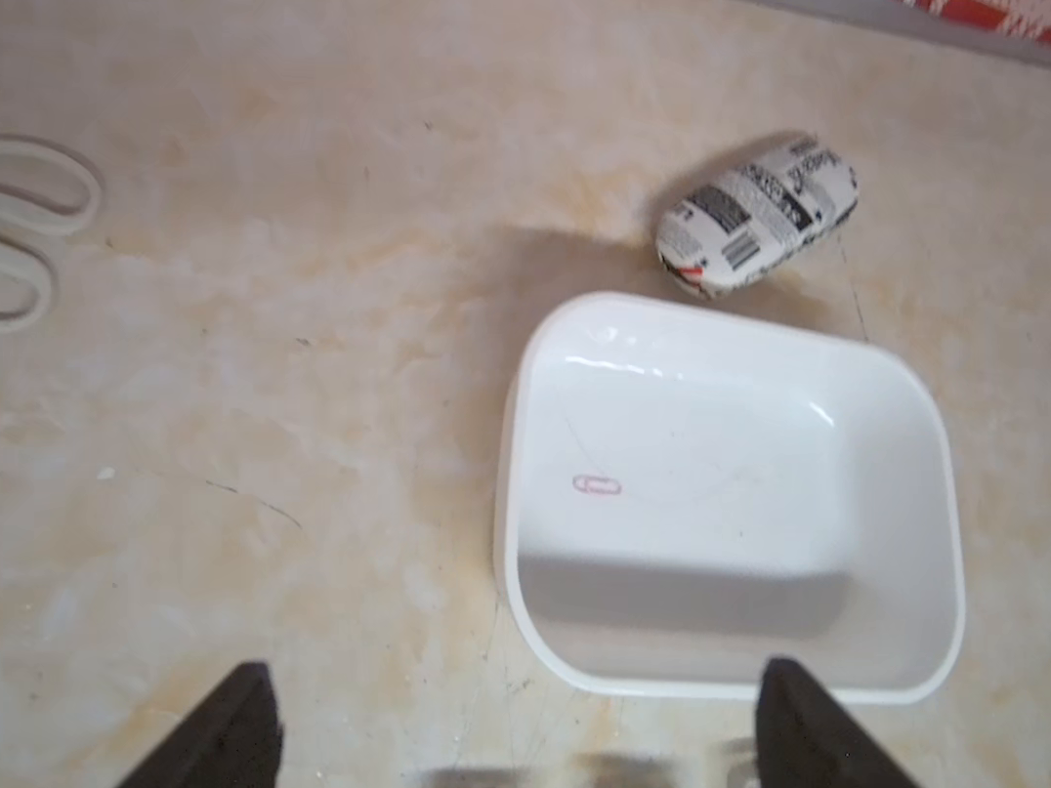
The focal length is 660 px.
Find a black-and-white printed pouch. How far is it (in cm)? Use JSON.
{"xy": [758, 215], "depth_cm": 39.4}
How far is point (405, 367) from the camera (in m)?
0.344
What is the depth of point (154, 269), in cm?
31.8
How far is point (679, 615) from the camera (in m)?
0.352
